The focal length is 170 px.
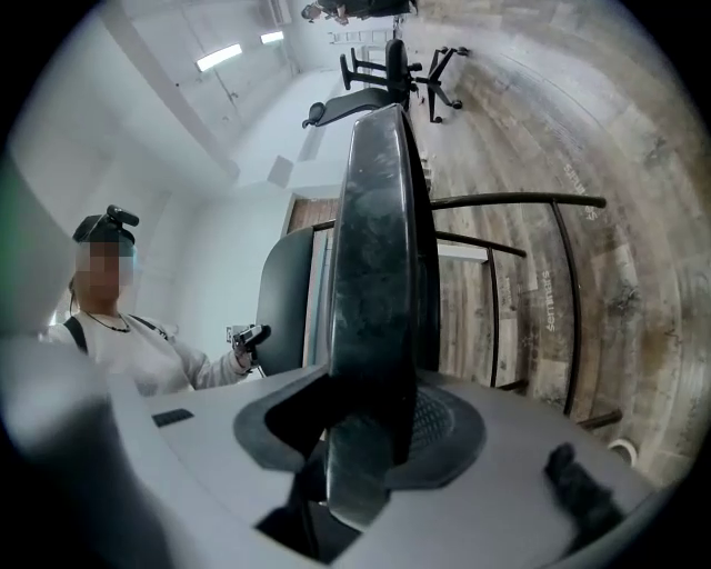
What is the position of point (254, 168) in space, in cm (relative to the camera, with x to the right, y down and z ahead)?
(-119.4, -134.2, 154.7)

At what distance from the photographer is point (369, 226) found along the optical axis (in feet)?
0.274

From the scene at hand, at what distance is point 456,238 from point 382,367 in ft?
2.087

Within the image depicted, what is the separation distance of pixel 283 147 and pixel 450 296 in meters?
2.774

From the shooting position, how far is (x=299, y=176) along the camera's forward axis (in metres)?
1.635

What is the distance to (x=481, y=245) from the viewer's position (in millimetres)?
513

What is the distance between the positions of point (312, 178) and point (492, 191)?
65.46 inches

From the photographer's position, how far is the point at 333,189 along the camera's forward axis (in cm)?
163.2

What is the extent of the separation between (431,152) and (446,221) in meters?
0.877

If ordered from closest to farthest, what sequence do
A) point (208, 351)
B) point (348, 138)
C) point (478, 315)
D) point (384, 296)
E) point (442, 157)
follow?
1. point (384, 296)
2. point (478, 315)
3. point (442, 157)
4. point (208, 351)
5. point (348, 138)

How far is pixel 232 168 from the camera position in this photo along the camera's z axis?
148.2 centimetres

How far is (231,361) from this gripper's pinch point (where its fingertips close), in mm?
570

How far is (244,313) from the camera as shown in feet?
4.575

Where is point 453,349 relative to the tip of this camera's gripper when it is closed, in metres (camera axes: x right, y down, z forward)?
(0.604, 0.356, 0.815)

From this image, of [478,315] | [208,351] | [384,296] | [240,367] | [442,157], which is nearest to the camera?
[384,296]

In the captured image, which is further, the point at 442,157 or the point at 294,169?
the point at 294,169

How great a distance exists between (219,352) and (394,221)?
202.2 cm

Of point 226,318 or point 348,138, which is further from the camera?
point 348,138

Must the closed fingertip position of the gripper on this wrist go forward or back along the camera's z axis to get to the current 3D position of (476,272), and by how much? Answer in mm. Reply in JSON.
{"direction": "forward", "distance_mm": 654}

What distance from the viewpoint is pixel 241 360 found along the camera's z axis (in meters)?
0.450

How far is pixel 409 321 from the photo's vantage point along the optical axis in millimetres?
75

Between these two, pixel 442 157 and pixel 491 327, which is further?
pixel 442 157

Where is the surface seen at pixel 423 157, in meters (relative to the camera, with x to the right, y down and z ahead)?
(0.720, -1.379, 1.507)

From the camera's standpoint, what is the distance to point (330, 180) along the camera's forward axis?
1.578 metres

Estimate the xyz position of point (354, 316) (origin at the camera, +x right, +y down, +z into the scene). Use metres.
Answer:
(-0.001, 0.016, 0.080)

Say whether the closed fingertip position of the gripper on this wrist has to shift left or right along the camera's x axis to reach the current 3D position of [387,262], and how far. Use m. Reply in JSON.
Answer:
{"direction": "right", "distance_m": 0.021}

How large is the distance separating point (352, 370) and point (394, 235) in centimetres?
7.0
